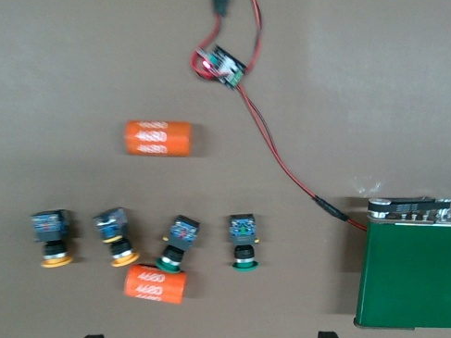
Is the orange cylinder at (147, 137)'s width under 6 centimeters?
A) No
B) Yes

B) Yes

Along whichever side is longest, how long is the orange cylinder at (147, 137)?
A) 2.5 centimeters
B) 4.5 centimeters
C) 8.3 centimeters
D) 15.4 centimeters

C) 8.3 centimeters

